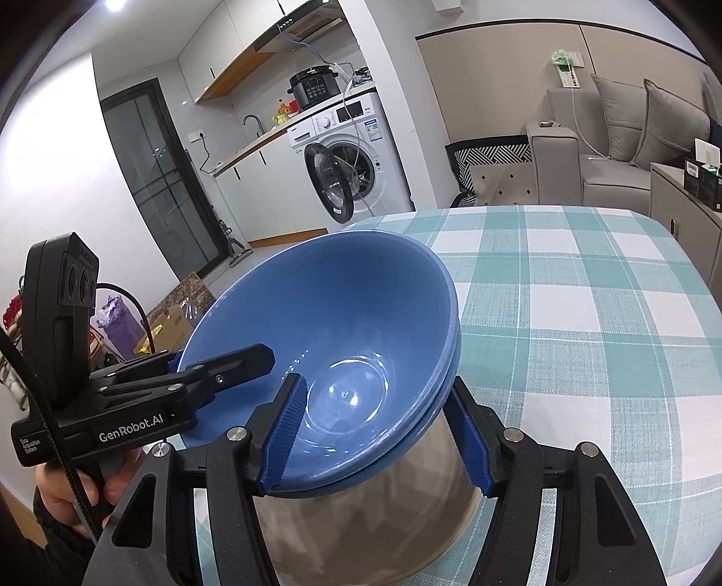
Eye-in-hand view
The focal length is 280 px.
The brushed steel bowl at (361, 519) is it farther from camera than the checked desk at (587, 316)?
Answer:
no
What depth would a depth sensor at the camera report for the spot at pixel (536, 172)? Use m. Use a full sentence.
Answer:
The depth at the spot at pixel (536, 172) is 0.785 m.
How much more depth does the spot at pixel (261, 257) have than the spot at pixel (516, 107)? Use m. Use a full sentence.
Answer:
The front-to-back separation from the spot at pixel (516, 107) back to the spot at pixel (261, 257) is 1.088 m.
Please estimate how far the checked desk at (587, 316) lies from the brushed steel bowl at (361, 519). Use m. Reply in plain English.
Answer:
Straight-line distance, the checked desk at (587, 316) to the brushed steel bowl at (361, 519): 0.271 m.
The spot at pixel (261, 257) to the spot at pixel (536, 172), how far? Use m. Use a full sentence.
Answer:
The real-world distance between the spot at pixel (261, 257) and the spot at pixel (536, 172) is approximately 2.119 m.
